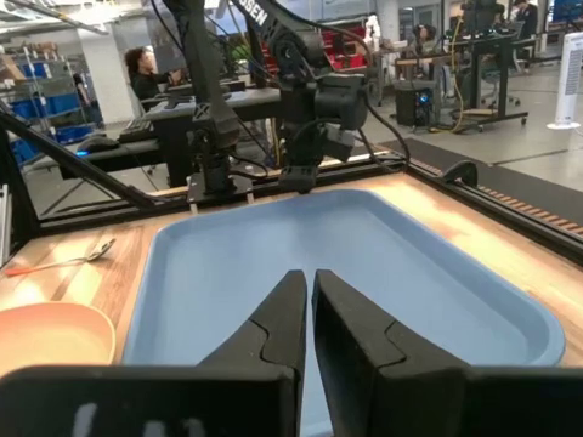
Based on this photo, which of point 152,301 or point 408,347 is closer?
point 408,347

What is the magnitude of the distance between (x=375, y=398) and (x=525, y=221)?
489mm

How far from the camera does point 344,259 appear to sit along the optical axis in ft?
1.52

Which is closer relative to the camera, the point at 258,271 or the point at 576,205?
the point at 258,271

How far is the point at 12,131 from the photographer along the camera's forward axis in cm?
60.4

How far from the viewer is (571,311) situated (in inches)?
13.42

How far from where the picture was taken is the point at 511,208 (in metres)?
0.51

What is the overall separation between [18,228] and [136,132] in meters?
0.48

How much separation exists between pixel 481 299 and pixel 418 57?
13.327 ft

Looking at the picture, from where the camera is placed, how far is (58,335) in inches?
14.84

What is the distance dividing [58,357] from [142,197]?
36.9 cm

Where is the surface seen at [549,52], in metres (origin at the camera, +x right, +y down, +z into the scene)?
(2.827, -1.820, 4.528)

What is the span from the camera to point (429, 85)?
3.81 m

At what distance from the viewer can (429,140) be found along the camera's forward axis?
3614 mm

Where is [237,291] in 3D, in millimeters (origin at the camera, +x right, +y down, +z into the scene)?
(-58, 79, 426)

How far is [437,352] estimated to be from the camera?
6.6cm

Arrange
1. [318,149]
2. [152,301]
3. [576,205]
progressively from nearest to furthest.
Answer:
[152,301], [318,149], [576,205]

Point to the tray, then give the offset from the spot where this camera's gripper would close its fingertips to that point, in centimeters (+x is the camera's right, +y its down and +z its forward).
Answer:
[364, 267], offset (7.5, 3.4, 33.3)
